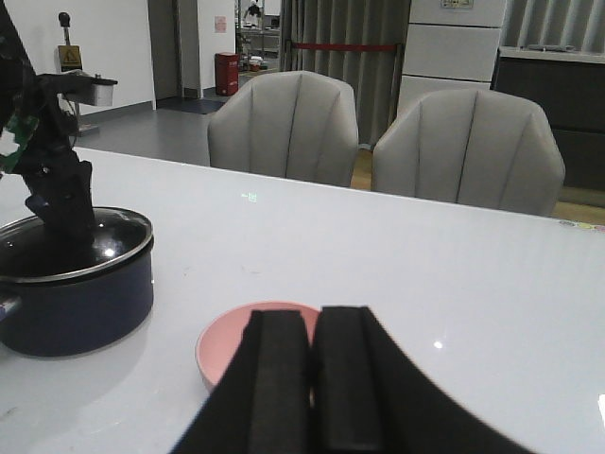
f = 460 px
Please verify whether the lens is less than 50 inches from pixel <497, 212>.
Yes.
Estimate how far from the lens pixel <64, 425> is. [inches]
15.5 inches.
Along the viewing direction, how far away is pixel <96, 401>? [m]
0.419 metres.
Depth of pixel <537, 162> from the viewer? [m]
1.179 metres.
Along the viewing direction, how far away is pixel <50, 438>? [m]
0.381 metres.
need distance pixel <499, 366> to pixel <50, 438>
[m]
0.425 metres.
